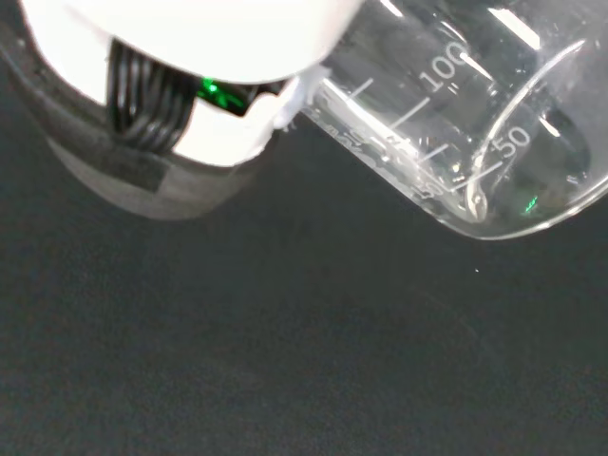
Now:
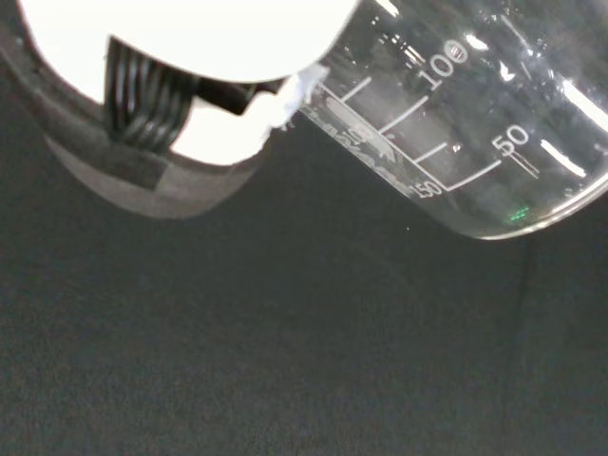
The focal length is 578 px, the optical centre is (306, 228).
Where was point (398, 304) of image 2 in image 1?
[467, 358]
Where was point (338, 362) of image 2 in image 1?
[395, 425]
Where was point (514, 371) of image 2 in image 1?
out of view
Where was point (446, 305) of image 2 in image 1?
[531, 362]
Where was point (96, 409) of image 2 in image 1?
out of view
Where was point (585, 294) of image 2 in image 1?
out of view
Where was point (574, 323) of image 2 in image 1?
out of view
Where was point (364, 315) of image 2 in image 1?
[425, 370]
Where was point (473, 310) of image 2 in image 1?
[566, 369]
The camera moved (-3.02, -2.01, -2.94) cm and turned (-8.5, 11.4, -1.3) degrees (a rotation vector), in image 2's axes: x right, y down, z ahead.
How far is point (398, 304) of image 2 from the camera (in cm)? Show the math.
Match in image 1: (467, 358)
Lens distortion: small
With the camera's turn undone = (467, 358) rotated by (8.5, -11.4, 1.3) degrees = (344, 269)
Shift in x = 344 - 398 = -54 px
Pixels from centre = 344 - 306 = 38 px
Depth = (focal length × move right - pixels from centre × move ahead) / shift = (578 × (-3.02) - 38 × (-2.94)) / (-54) = (-1745.56 - (-111.72)) / (-54) = -1633.84 / (-54) = 30.3 cm
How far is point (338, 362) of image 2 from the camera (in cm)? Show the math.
Match in image 1: (395, 425)
Lens distortion: small
With the camera's turn undone = (395, 425) rotated by (8.5, -11.4, 1.3) degrees = (275, 332)
Shift in x = 275 - 338 = -63 px
Pixels from centre = 275 - 306 = -31 px
Depth = (focal length × move right - pixels from centre × move ahead) / shift = (578 × (-3.02) - (-31) × (-2.94)) / (-63) = (-1745.56 - 91.14) / (-63) = -1836.7 / (-63) = 29.2 cm
